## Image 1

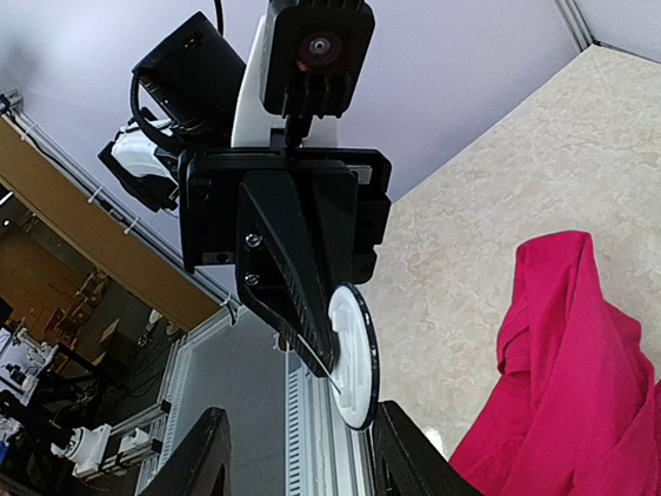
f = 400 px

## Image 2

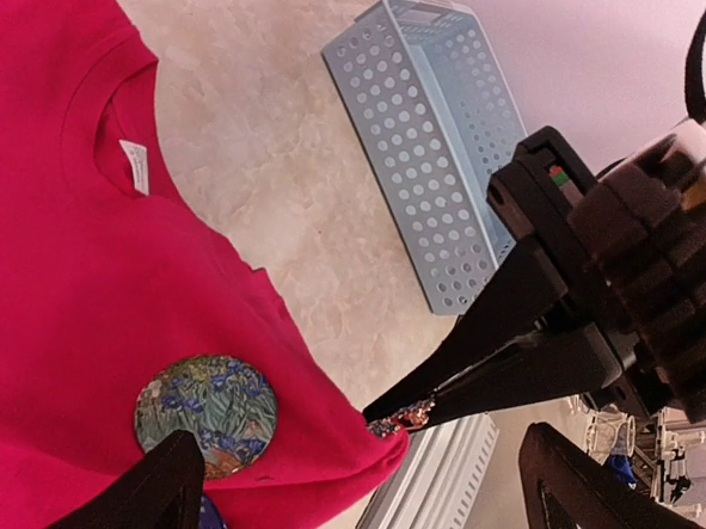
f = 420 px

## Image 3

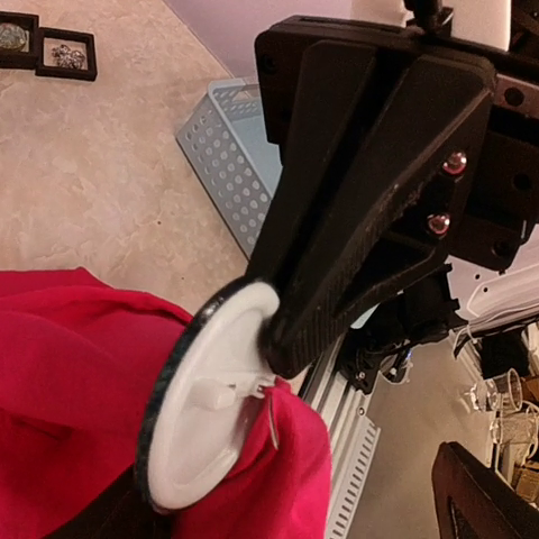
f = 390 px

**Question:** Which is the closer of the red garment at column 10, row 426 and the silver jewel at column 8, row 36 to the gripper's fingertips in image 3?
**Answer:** The red garment

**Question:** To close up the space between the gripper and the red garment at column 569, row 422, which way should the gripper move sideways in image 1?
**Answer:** Right

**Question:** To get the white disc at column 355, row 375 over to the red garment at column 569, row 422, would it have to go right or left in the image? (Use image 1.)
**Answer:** Right

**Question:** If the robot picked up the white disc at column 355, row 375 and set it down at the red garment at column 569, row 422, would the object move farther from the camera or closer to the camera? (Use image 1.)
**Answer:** Farther

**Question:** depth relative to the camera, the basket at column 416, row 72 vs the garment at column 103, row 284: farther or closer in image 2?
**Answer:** Farther

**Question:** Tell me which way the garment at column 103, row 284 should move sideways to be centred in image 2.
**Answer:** Right

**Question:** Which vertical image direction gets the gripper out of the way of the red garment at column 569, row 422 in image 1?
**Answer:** Up

